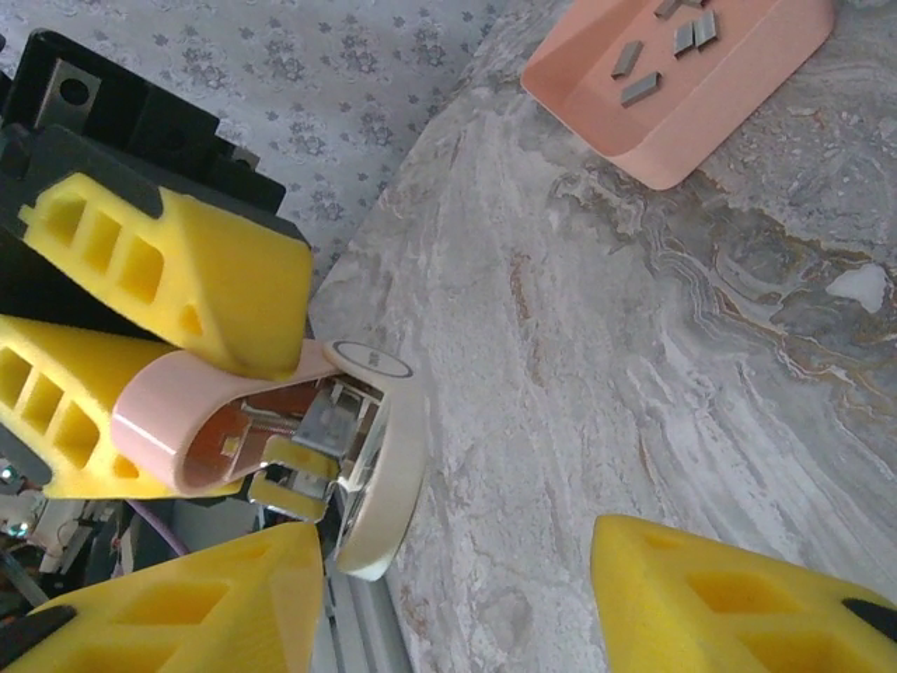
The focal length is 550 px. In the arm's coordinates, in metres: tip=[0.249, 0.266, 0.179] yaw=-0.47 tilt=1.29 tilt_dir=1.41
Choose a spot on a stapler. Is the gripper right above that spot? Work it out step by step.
Stapler: at (388, 470)
Going straight down, the gripper lands at: (815, 663)
Offset right in the image ≈ -0.015 m
Offset up in the image ≈ 0.018 m
Image right, in the arm's axes = (cos(yaw), sin(yaw)) = (cos(-0.47), sin(-0.47)) = (0.892, -0.453)
Image up, in the arm's axes = (-sin(yaw), cos(yaw)) = (0.453, 0.892)
Move = offset right · image right + offset up · image up = -0.015 · (0.892, -0.453) + 0.018 · (0.453, 0.892) = (-0.005, 0.023) m
New position = tip + move = (0.249, 0.266) + (-0.005, 0.023) = (0.244, 0.289) m
Distance to move = √((-0.005)² + 0.023²) = 0.024 m
Lined up (within 0.02 m)? 0.024 ≥ 0.02, so no
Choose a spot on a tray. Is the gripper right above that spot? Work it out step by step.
Tray: at (659, 159)
Going straight down, the gripper lands at: (815, 663)
Offset right in the image ≈ 0.031 m, after correcting for the viewing angle (in raw pixels, the point is left of the landing spot)
Offset up in the image ≈ 0.224 m
Image right, in the arm's axes = (cos(yaw), sin(yaw)) = (cos(-0.47), sin(-0.47)) = (0.892, -0.453)
Image up, in the arm's axes = (-sin(yaw), cos(yaw)) = (0.453, 0.892)
Move = offset right · image right + offset up · image up = 0.031 · (0.892, -0.453) + 0.224 · (0.453, 0.892) = (0.129, 0.186) m
New position = tip + move = (0.249, 0.266) + (0.129, 0.186) = (0.378, 0.452) m
Distance to move = √(0.129² + 0.186²) = 0.226 m
Lined up (within 0.02 m)? 0.226 ≥ 0.02, so no
